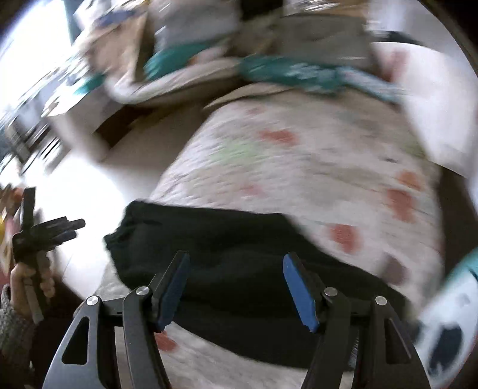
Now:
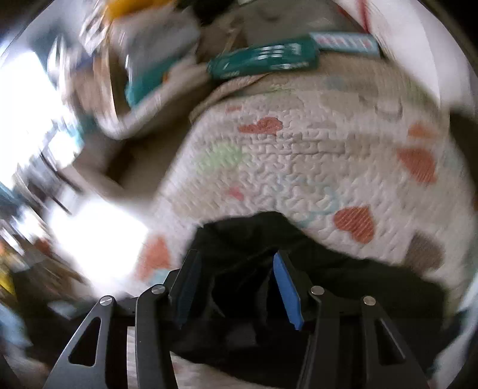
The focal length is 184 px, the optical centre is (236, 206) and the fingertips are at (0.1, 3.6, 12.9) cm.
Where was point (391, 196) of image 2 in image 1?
[376, 223]
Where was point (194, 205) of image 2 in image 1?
[205, 191]
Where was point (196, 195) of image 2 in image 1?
[208, 182]
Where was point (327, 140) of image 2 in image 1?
[334, 165]
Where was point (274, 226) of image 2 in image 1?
[278, 226]
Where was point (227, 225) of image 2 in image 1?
[236, 216]
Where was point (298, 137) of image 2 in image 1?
[310, 155]
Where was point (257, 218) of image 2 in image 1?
[264, 216]
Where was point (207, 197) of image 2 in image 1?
[219, 186]
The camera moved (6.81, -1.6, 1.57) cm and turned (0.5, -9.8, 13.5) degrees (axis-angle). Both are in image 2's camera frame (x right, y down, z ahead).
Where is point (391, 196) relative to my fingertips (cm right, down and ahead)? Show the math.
Match in image 1: (376, 223)
Lens distortion: too large to triangulate
Depth ≈ 19.9 cm
Right of the camera ≈ 22.8 cm
Down from the camera ≈ -1.5 cm
Offset = (right, down, depth) - fingertips = (22.8, -1.5, 19.9) - (0.1, 3.6, 12.9) = (22.7, -5.1, 7.0) cm
Would closing now pinch that exact spot? no
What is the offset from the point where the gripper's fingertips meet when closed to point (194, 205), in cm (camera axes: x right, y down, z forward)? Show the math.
Match in image 1: (205, 191)
Lens distortion: small
Without the rotation = (205, 191) rotated by (-0.5, 9.8, -13.5) degrees = (234, 197)
Disparity in x = 234 - 194 = 40 px
Pixels from centre = 234 - 236 = -2 px
Depth = (focal length * move right - pixels from centre * move ahead) / disparity = (184 * 6.81 - (-2) * 1.57) / 40 = (1253.04 - (-3.14)) / 40 = 1256.18 / 40 = 31.4 cm
Right of the camera ≈ -7.3 cm
Down from the camera ≈ -0.1 cm
Offset = (right, down, depth) - fingertips = (-7.3, -0.1, 31.4) - (0.1, 3.6, 12.9) = (-7.4, -3.7, 18.5) cm
Would closing now pinch that exact spot? no
